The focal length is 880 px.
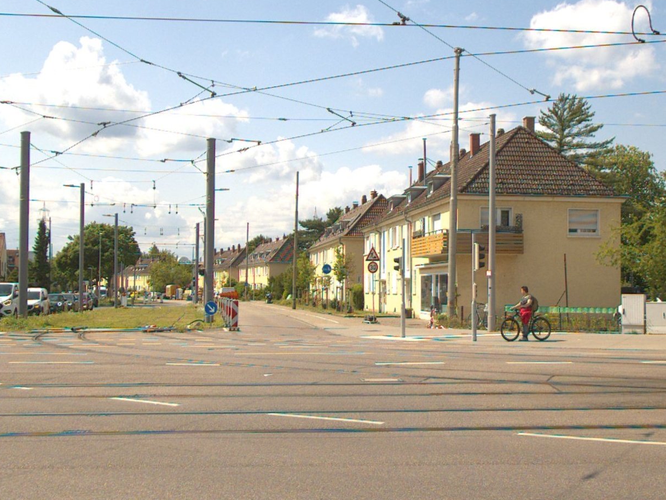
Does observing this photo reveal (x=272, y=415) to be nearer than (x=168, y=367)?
Yes

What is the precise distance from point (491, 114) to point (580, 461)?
96.1 feet

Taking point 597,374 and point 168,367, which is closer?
point 597,374

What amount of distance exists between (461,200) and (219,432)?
1459 inches

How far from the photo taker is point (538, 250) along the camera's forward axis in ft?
149

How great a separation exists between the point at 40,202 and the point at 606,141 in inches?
2068

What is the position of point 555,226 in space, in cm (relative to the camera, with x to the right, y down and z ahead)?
(1158, -117, 4575)

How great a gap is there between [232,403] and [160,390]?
1.94 meters

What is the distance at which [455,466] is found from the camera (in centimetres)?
709

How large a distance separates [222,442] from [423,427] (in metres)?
2.20

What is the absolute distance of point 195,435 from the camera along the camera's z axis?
8.71 metres

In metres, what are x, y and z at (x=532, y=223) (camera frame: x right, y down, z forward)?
(10.32, -1.31, 45.57)

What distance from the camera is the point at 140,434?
891 centimetres

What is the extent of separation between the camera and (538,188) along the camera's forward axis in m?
45.9

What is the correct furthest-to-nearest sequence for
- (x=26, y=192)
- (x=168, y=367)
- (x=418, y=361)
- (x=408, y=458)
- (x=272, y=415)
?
1. (x=26, y=192)
2. (x=418, y=361)
3. (x=168, y=367)
4. (x=272, y=415)
5. (x=408, y=458)

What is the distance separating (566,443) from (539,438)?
0.35m

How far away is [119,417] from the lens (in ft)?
33.1

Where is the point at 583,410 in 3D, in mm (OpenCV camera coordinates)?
(3000, 1831, 10510)

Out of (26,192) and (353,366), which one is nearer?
(353,366)

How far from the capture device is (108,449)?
796 cm

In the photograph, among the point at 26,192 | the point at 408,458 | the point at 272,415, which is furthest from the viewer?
the point at 26,192

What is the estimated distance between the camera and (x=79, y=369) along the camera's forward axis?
613 inches

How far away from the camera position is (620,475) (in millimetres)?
6632
